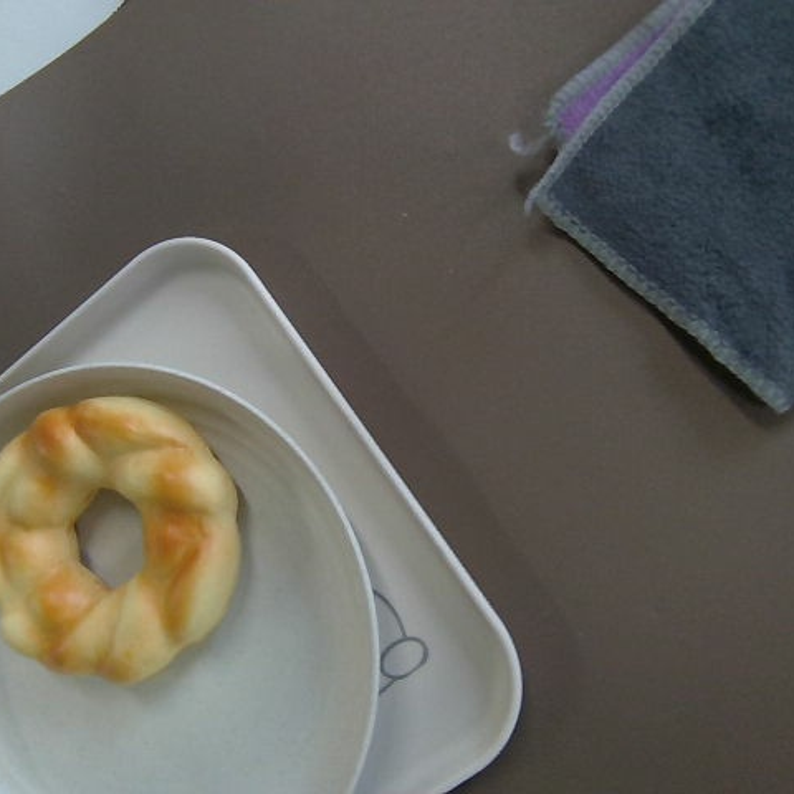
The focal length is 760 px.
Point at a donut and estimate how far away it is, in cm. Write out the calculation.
Position in the image: (124, 445)
Edges: (96, 673), (121, 396)
Size in pixels = sqrt((121 - 96)**2 + (673 - 396)**2) = 278 px
Actual size ~ 10.6 cm
Distance from the camera = focal length * actual size / size in pixels = 760 * 10.6 / 278 = 29.0 cm
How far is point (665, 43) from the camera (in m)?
0.280
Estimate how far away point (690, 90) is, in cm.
27.6
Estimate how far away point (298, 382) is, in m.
0.312
